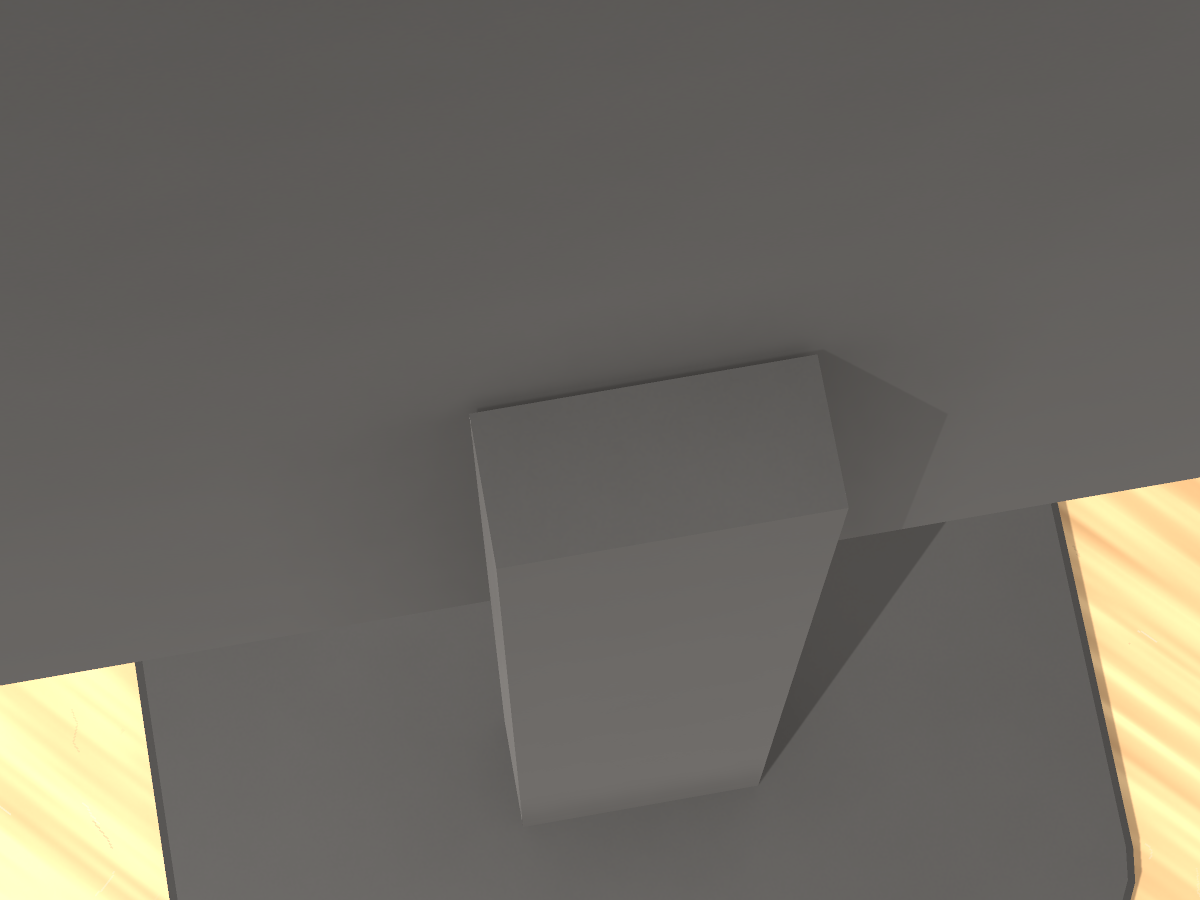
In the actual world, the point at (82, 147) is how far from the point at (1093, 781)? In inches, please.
17 in
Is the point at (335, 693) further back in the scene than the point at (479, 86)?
yes
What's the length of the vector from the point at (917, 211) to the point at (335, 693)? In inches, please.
14 in
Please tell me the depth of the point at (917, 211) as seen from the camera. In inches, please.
19 in
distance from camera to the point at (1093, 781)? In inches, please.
31 in
